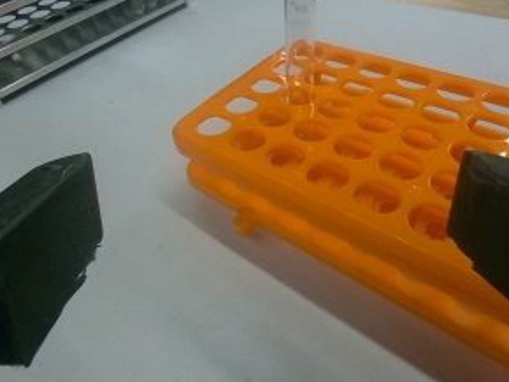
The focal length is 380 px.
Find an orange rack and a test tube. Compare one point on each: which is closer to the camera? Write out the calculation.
Orange rack: at (330, 169), depth: about 16.9 cm
Test tube: at (302, 62), depth: about 20.2 cm
Comparison: 16.9 < 20.2
Closer to the camera: orange rack
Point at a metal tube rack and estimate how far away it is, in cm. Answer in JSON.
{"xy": [6, 27], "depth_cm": 31.9}
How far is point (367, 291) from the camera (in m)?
0.176
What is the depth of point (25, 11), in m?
0.331
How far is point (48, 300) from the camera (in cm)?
7.1
